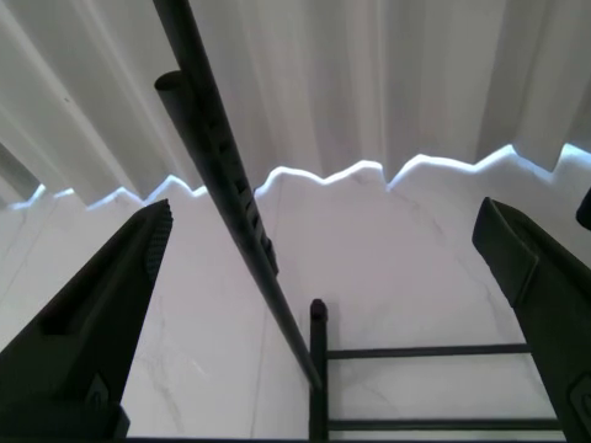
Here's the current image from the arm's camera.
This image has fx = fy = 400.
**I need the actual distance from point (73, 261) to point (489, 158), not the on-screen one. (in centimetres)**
119.3 centimetres

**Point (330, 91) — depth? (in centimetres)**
95.2 centimetres

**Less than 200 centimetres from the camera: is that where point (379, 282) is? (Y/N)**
Y

